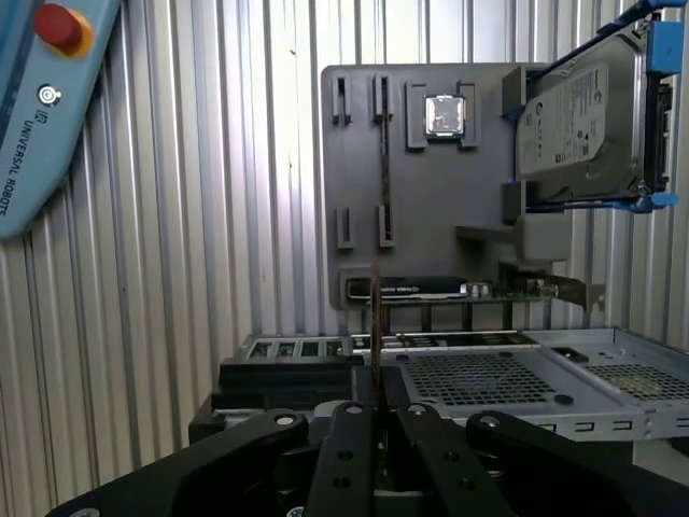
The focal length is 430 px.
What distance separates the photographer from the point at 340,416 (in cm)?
11.1

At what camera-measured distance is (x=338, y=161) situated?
374 mm

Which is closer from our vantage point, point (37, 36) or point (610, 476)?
point (610, 476)

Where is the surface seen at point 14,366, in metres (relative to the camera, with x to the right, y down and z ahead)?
(-0.305, 0.095, 0.387)

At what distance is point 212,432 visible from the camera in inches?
8.79

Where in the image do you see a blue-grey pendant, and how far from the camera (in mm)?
(47,119), 334 mm

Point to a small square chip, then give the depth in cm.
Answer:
[444,115], 36.3 cm

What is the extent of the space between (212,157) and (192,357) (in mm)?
183

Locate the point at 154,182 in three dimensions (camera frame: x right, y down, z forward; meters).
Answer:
(-0.169, -0.072, 0.375)

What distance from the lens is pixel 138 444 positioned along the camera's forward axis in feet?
1.312

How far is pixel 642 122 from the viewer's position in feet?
0.784

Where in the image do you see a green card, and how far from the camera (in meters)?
(517, 289), 0.337 meters

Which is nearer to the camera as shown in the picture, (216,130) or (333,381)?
(333,381)

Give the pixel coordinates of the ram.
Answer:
[374, 323]

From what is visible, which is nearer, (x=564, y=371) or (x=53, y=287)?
(x=564, y=371)

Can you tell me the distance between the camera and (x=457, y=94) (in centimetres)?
36.4

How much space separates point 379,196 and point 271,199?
97 millimetres

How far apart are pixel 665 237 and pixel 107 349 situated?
21.24 inches

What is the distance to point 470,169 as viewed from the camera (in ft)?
1.247

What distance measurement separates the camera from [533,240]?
0.823ft

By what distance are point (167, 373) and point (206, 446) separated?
33.2 centimetres
